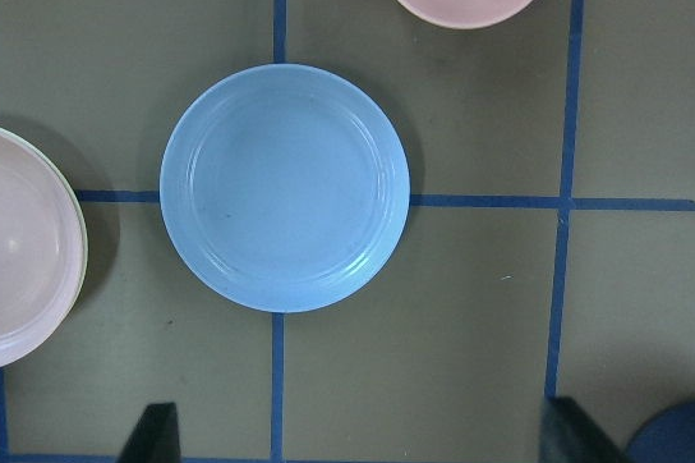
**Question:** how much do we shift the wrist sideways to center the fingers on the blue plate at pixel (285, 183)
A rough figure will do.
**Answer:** 3 centimetres left.

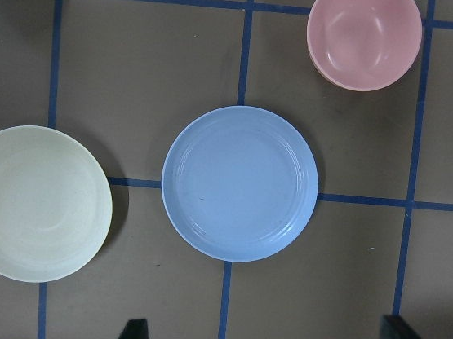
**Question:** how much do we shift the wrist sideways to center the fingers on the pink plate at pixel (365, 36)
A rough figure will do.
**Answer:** 16 centimetres right.

